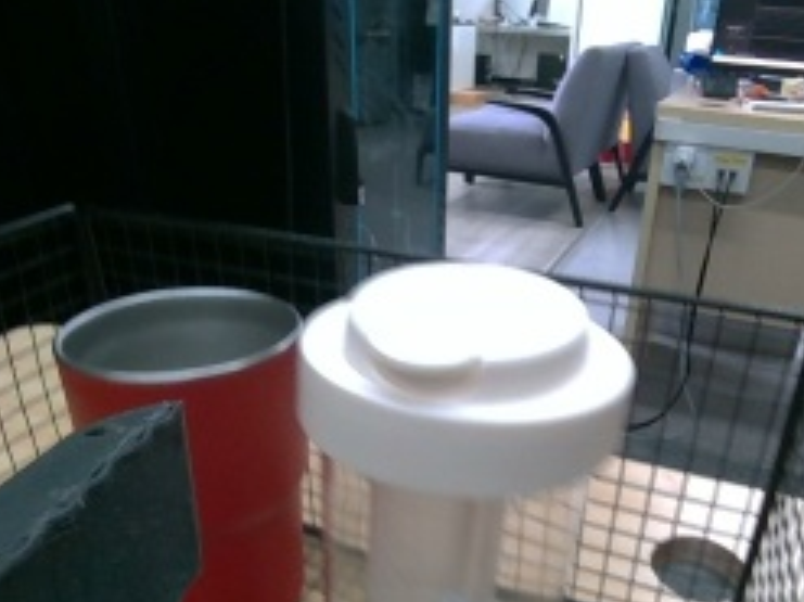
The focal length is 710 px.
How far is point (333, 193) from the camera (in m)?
1.415
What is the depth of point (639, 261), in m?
1.532
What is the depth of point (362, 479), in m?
0.162
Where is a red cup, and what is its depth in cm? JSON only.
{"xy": [190, 346], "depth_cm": 29.6}
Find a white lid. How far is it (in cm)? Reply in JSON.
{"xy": [463, 372], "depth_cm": 15.0}
